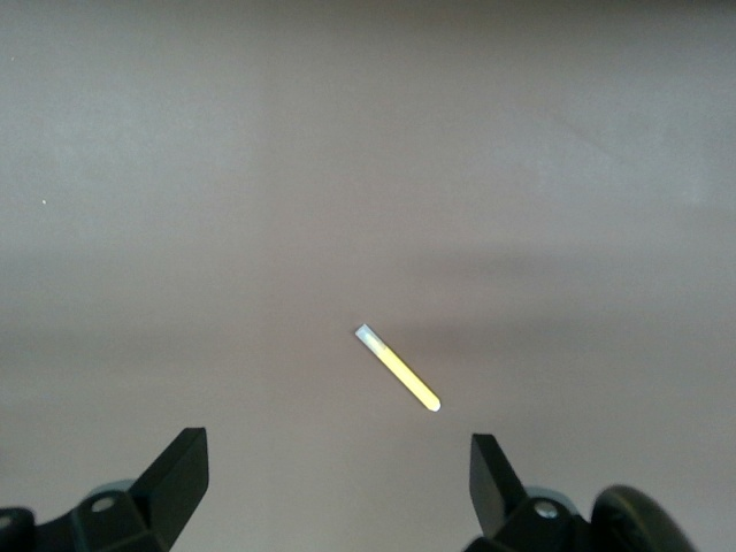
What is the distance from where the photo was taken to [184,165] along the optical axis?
444mm

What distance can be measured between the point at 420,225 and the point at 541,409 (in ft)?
0.884

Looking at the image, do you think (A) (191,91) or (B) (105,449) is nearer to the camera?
(A) (191,91)

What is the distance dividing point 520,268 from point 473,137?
0.499 ft

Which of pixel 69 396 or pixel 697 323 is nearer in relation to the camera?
pixel 69 396

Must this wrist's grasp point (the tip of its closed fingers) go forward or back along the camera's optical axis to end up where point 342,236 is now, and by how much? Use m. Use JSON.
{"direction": "forward", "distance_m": 0.308}

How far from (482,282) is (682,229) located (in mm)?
239

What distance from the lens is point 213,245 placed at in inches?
18.19

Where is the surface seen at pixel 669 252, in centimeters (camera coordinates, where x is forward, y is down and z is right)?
(50.6, -2.9, 34.3)

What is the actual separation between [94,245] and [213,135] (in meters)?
0.167

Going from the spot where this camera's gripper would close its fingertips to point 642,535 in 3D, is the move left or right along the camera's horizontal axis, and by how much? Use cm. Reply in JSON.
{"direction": "right", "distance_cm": 6.7}

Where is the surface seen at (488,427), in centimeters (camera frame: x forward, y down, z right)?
(53.2, 17.9, 14.1)

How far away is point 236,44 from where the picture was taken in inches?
16.73

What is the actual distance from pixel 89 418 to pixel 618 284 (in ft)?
2.021

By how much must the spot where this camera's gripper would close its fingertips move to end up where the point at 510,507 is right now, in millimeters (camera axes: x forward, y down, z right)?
(-53, -2, 46)

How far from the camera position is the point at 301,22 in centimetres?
42.6

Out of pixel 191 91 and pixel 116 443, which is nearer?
pixel 191 91

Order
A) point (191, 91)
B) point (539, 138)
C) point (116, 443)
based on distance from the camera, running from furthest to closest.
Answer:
point (116, 443), point (539, 138), point (191, 91)

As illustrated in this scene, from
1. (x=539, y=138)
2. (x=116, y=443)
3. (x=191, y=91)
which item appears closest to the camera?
(x=191, y=91)

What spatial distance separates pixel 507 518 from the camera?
0.105 meters

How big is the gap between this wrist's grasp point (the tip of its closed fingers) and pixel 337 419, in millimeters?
366

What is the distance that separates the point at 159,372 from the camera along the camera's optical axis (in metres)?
0.485

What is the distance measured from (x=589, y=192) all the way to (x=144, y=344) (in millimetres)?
511

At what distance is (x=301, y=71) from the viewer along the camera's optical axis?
435 millimetres

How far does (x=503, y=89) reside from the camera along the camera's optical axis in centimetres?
45.4

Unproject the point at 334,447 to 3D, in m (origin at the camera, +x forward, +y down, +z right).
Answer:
(0.521, 0.200, -0.043)

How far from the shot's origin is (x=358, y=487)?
534 millimetres
